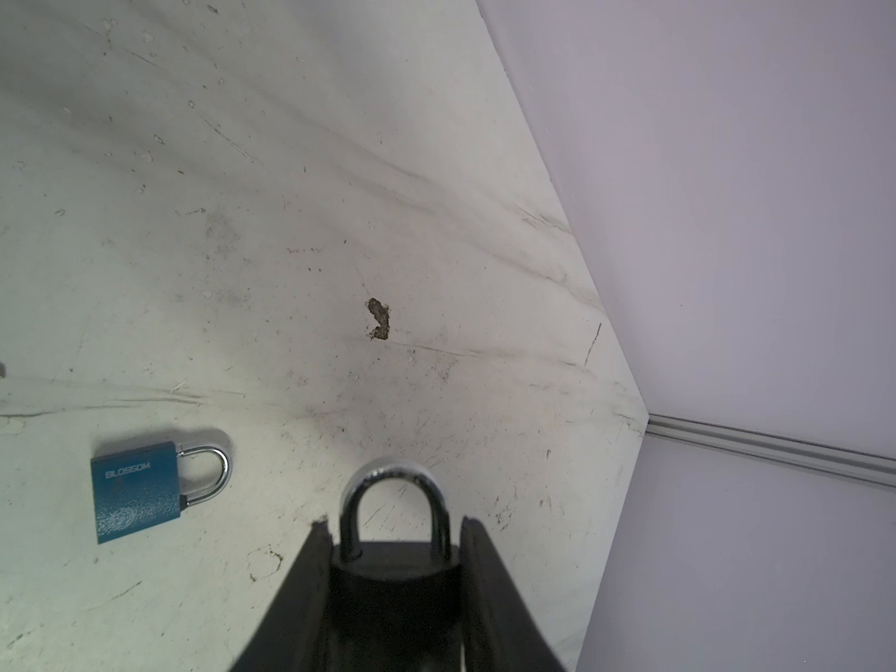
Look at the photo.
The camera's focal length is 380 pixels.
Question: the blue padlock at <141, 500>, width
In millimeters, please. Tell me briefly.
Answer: The blue padlock at <141, 500> measures 37 millimeters across.

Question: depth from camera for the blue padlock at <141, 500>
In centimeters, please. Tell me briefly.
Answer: The blue padlock at <141, 500> has a depth from the camera of 18.5 centimeters.

